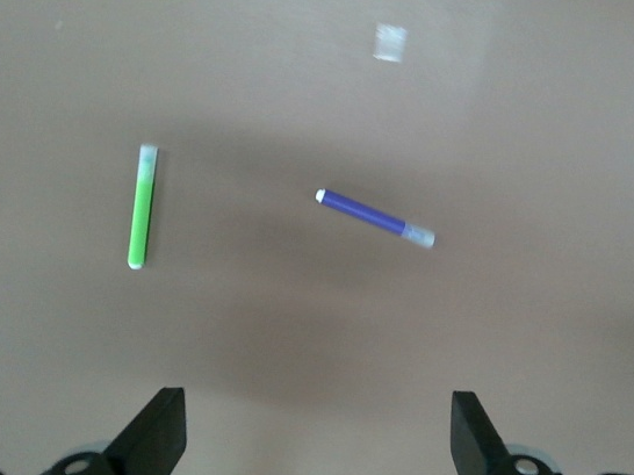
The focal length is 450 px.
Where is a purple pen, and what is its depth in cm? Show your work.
Position in the image: (374, 217)
Opposite edges: (316, 192), (435, 242)
Size in the image = sqrt((435 - 316)**2 + (242 - 192)**2) = 129 px
Actual size ~ 13.7 cm
Distance = focal length * actual size / size in the image = 450 * 13.7 / 129 = 47.8 cm
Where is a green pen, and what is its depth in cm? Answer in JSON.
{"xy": [143, 207], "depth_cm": 46.2}
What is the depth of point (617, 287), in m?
0.51
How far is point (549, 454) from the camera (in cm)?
58.2
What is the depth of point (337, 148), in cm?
44.9
